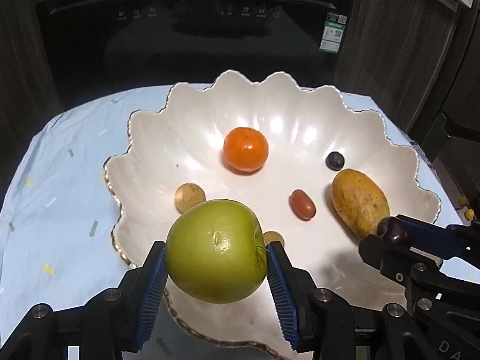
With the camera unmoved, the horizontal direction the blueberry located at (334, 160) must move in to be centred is left.
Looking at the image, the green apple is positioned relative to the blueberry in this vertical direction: down.
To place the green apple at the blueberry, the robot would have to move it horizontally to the right in the image.
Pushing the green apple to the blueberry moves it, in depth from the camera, farther
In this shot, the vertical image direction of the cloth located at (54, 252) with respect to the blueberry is down.
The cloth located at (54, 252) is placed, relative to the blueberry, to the left in this shot.
